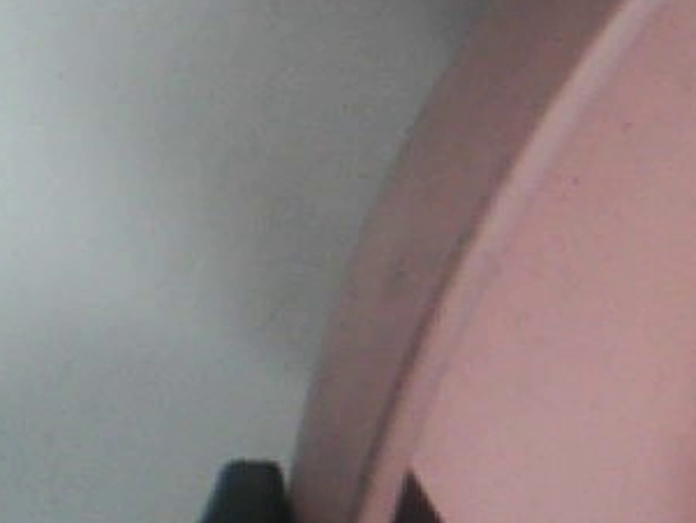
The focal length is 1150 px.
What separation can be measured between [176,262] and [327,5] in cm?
5.6

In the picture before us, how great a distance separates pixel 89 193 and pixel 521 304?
0.106 m

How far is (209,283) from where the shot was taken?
0.223 m

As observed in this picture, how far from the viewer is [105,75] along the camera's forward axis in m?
0.194

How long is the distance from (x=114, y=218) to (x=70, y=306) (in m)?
0.018

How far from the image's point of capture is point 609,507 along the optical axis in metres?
0.132

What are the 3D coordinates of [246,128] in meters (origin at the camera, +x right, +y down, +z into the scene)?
(-0.019, -0.025, 0.215)

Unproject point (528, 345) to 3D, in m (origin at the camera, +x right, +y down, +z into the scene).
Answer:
(0.018, 0.009, 0.119)

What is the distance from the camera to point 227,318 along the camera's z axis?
229 millimetres

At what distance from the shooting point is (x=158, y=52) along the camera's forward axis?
0.198 metres

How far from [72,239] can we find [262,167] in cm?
4.0

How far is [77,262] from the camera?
8.02 inches

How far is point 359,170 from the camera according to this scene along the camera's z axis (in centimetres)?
23.6

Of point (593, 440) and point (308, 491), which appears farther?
point (593, 440)

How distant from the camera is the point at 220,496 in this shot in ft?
0.353

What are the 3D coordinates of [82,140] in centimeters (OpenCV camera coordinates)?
(-4.5, -2.1, 19.6)

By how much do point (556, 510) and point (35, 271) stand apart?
10.8 centimetres

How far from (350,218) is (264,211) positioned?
0.022 meters

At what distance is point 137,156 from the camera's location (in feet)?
0.667
